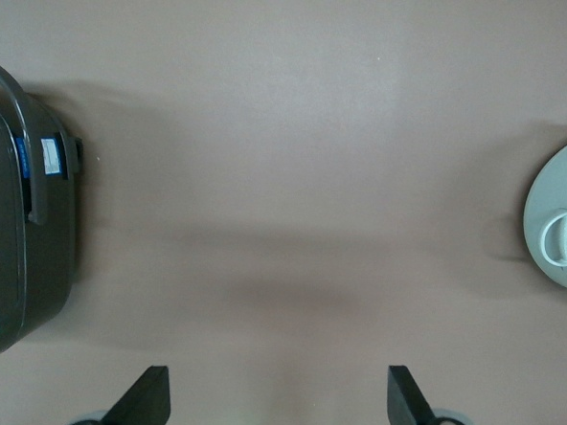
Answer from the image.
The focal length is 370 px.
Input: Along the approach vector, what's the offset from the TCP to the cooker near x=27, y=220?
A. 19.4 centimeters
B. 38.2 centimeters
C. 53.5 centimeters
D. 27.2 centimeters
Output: D
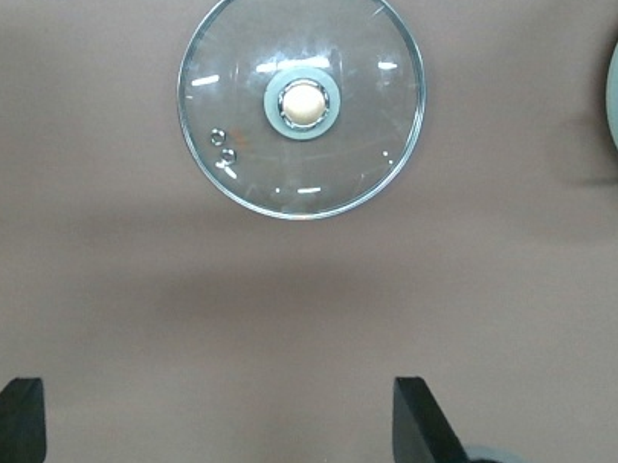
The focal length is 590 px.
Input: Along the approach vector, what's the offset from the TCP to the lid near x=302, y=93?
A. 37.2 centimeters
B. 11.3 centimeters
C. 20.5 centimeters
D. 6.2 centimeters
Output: A
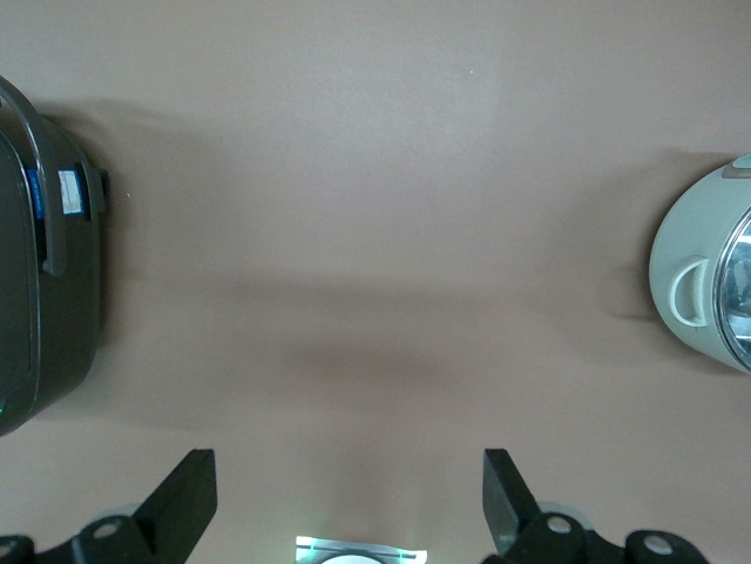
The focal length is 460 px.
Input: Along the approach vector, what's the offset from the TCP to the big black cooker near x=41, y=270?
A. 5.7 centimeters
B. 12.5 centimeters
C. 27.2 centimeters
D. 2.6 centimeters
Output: C
